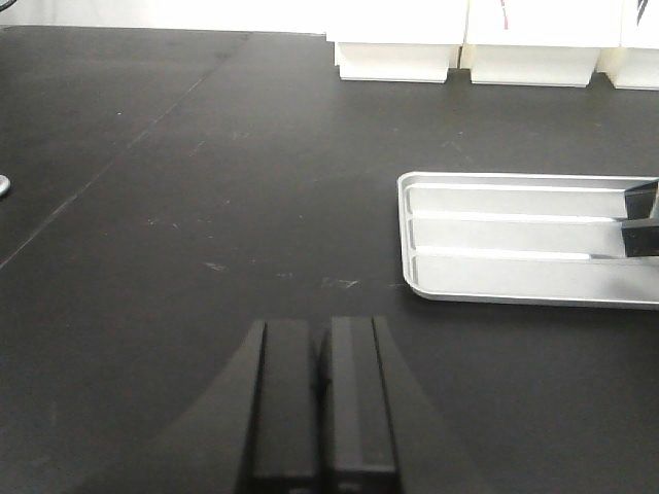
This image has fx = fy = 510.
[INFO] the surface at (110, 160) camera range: 47.0 cm
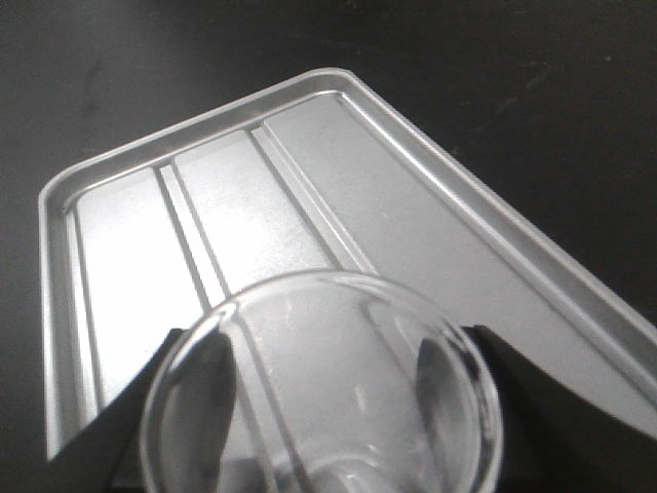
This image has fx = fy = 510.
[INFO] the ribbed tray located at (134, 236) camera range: 20.0 cm
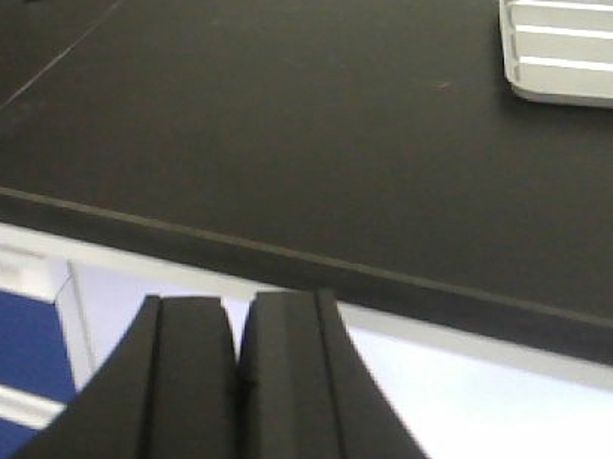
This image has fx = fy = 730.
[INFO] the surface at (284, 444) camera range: 8.5 cm
